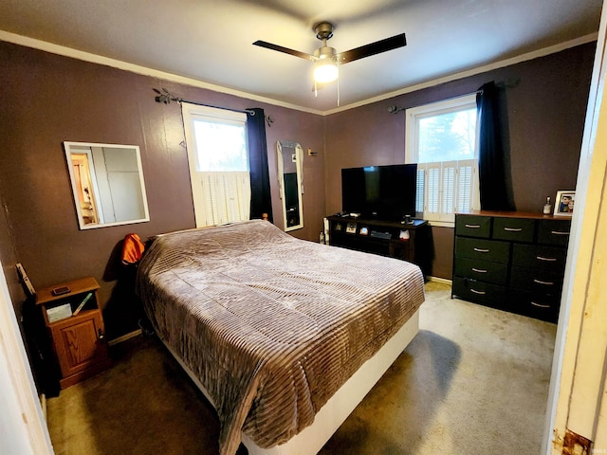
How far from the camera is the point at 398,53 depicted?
7.80ft

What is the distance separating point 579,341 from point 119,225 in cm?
303

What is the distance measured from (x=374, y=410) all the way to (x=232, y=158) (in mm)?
2949

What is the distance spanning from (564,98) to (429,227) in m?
1.80

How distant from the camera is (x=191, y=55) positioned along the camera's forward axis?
228 cm

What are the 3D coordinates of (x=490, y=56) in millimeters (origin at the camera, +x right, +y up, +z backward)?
(1877, 1716, -2535)

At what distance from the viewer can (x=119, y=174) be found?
7.89ft

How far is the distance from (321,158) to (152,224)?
2.86 metres

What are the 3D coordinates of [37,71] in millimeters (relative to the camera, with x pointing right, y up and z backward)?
(-2083, 1222, -1980)

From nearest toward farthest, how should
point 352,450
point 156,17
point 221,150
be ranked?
point 352,450, point 156,17, point 221,150

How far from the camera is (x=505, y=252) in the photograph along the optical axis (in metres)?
2.59

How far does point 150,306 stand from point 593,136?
2596 millimetres

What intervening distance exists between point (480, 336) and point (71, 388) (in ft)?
11.1

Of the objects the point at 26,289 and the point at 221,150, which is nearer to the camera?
the point at 26,289

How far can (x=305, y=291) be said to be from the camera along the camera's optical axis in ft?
5.71

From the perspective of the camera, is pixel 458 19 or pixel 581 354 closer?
pixel 581 354

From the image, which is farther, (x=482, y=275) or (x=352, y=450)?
(x=482, y=275)

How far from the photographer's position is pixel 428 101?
3229 millimetres

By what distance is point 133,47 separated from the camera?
211 cm

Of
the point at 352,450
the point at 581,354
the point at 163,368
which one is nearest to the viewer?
the point at 581,354

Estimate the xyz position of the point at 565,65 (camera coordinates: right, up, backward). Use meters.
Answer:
(2.47, 1.52, -2.38)

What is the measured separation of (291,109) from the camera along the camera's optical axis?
385cm

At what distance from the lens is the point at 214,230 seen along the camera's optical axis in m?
2.86
